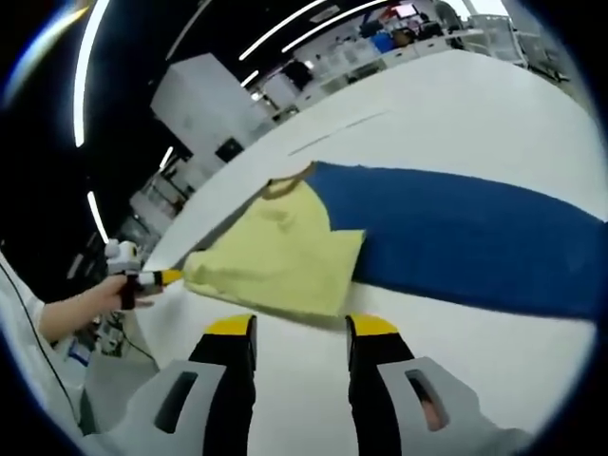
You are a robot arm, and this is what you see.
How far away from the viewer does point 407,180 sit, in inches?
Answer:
approx. 7.3 in
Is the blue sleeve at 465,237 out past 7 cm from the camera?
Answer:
yes
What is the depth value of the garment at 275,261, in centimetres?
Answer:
approx. 22.9 cm
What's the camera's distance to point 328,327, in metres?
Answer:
approx. 0.142 m
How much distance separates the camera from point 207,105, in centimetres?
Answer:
approx. 229.6 cm
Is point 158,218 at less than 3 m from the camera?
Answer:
no
